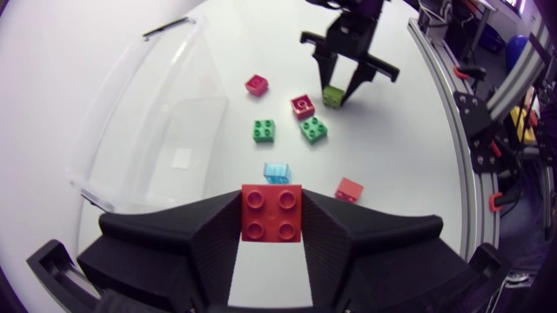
Tell me if pixel (238, 28) is beyond 39 in from the camera.
1) No 2) Yes
1
does the camera sit more than 20 in from pixel (276, 108)
1) Yes 2) No
2
Taking pixel (332, 210) as the reference, how far behind it is pixel (251, 75) in depth?
1) 13.2 in 2) 21.8 in 3) 36.0 in
1
